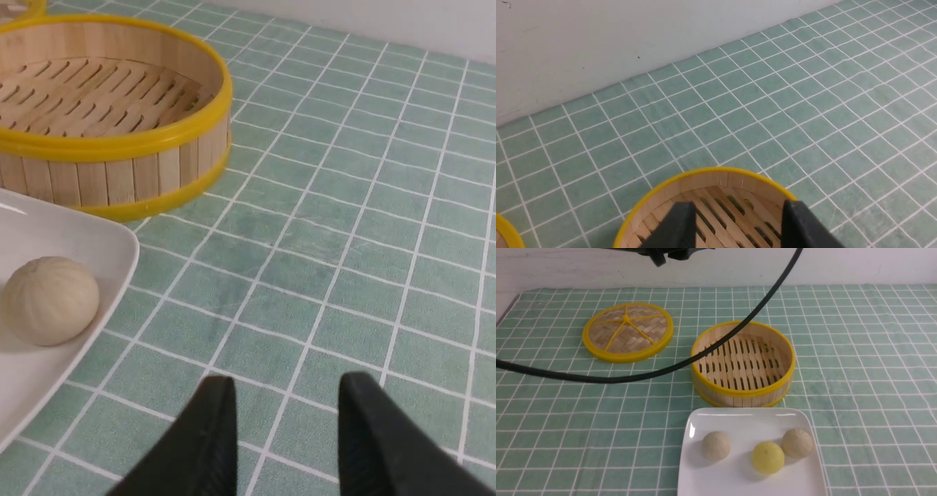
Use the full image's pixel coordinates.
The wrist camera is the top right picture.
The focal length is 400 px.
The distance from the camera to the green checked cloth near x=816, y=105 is 65.7 cm.
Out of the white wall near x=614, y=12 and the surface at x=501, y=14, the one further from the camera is the white wall near x=614, y=12.
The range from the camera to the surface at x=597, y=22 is 58.0 cm.
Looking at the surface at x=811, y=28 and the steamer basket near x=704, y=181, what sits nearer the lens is the steamer basket near x=704, y=181.
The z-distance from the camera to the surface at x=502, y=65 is 54.8 cm.
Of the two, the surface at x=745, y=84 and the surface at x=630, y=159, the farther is the surface at x=745, y=84.
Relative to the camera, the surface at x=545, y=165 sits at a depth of 56.6 cm.
